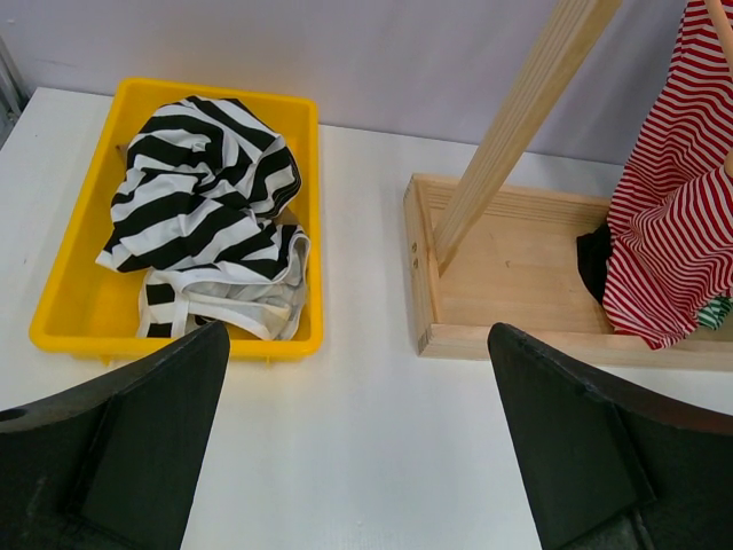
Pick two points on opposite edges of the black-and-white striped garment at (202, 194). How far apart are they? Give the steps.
Real size ≈ 18.5 cm
Edges: (113, 202), (299, 186)
Size in the image = sqrt((299 - 113)^2 + (202 - 186)^2) = 187 px
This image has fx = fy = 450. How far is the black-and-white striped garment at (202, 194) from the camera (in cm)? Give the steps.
Depth = focal length * real size / size in the image = 450 * 18.5 / 187 = 44.5 cm
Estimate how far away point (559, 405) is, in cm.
9.9
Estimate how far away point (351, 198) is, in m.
0.604
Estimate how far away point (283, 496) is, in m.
0.392
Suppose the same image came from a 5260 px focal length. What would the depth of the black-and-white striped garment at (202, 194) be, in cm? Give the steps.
Depth = focal length * real size / size in the image = 5260 * 18.5 / 187 = 520.4 cm
